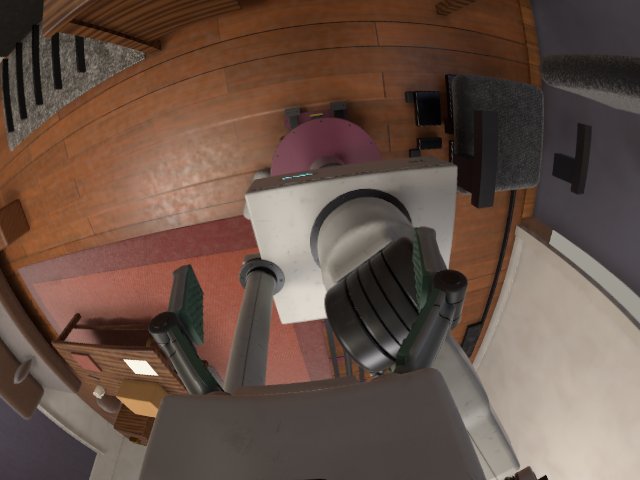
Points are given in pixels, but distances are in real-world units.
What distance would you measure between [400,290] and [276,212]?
25.6cm

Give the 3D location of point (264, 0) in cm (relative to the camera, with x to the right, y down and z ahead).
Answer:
(-26.6, -115.0, 86.2)

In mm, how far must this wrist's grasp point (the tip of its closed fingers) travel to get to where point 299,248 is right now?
311

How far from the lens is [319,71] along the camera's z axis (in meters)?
1.066

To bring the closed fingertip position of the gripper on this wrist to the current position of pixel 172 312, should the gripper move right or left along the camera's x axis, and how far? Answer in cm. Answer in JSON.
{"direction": "left", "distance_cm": 6.0}

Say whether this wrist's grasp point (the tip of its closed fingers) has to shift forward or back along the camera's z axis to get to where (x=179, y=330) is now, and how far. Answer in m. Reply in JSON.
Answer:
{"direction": "back", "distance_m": 0.059}

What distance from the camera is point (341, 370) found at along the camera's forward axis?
2.088 m

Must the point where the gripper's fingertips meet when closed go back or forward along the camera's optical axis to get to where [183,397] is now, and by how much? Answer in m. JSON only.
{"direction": "back", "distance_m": 0.103}

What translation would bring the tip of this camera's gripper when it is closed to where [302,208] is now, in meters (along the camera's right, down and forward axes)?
(-0.018, -0.067, 0.275)

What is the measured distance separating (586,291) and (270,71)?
206.2 cm

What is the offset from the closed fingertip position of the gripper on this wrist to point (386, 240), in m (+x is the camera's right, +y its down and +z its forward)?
(0.093, -0.013, 0.159)

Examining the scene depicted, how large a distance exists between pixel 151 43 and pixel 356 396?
1469 millimetres

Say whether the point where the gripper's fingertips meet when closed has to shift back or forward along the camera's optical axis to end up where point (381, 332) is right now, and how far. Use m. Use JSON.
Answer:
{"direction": "forward", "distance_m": 0.096}

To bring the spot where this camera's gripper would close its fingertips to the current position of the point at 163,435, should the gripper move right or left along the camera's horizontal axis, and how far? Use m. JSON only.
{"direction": "left", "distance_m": 0.027}

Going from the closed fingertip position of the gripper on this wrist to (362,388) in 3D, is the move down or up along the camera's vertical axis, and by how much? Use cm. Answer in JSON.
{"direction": "down", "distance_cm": 2.1}

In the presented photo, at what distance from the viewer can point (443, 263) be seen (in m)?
0.124

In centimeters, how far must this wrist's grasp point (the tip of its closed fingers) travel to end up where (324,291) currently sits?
37.0

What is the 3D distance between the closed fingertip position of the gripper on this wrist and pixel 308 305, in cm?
39.3

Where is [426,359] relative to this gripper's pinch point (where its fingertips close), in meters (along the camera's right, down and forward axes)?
(0.047, 0.027, -0.079)

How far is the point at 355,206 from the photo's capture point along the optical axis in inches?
15.57
